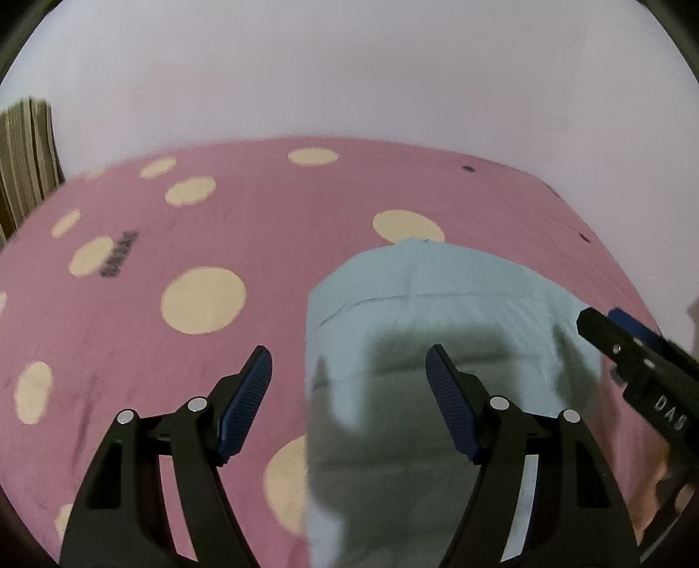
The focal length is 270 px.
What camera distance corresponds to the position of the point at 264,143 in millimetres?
567

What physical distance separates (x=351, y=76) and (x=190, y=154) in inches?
17.48

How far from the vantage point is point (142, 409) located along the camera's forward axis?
16.4 cm

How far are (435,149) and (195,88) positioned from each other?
0.680 m

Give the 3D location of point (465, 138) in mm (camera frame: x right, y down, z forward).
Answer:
(328, -411, 635)

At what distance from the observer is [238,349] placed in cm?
22.9

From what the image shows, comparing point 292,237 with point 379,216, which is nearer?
point 292,237

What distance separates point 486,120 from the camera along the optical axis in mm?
592

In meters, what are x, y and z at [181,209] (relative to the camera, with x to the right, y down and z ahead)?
(-0.276, -0.124, 0.373)

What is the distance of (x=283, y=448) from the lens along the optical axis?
17.3cm

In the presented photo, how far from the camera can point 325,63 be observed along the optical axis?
492 millimetres

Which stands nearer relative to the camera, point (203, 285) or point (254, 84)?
point (203, 285)

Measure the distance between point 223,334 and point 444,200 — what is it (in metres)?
0.405

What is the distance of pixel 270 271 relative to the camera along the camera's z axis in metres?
0.295

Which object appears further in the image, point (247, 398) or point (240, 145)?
point (240, 145)

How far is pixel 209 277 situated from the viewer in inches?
11.06

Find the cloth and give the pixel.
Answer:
[437,297]

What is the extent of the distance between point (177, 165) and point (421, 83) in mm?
629
